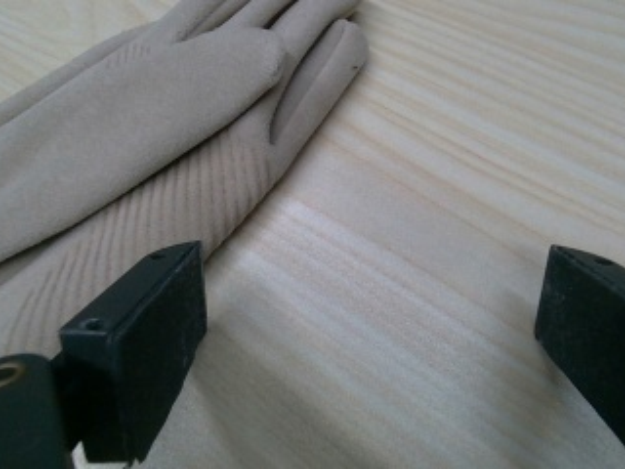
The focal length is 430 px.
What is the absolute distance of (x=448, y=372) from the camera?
0.325ft

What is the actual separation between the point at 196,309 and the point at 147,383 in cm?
2.0

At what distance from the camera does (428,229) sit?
0.384ft

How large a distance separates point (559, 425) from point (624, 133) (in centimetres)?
9.2

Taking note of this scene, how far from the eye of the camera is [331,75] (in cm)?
13.9

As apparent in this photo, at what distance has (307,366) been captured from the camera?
0.102 m

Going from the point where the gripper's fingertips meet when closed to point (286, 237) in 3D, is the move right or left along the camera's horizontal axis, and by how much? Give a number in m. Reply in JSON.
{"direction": "left", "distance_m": 0.021}

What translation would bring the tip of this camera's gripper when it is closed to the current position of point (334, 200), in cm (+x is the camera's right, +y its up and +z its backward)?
(-0.7, 1.6, -1.1)

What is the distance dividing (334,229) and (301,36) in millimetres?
67

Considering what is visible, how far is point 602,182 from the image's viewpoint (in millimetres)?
121

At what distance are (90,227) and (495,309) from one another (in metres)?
0.098

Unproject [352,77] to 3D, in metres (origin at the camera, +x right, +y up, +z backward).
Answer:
(0.014, 0.053, -0.144)

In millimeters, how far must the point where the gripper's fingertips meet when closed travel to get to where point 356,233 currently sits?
9

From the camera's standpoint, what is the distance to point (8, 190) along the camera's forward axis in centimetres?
10.6

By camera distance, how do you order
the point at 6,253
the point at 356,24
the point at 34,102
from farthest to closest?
the point at 356,24
the point at 34,102
the point at 6,253

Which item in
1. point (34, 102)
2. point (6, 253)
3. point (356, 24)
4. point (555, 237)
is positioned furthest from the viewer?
point (356, 24)

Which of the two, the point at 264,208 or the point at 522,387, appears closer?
the point at 522,387

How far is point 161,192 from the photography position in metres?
0.099

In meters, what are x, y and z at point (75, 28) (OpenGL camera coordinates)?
(-0.089, 0.078, -0.163)

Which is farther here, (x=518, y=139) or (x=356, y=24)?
(x=356, y=24)

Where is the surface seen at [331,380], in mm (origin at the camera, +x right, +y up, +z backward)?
(4, -34, -100)

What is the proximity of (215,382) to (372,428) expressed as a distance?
0.038 m

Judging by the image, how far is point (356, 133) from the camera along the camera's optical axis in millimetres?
135

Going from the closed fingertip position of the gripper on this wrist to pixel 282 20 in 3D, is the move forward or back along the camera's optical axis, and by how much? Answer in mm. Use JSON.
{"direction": "forward", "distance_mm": 32}

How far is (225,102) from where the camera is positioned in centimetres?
11.9

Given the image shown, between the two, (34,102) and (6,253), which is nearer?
(6,253)
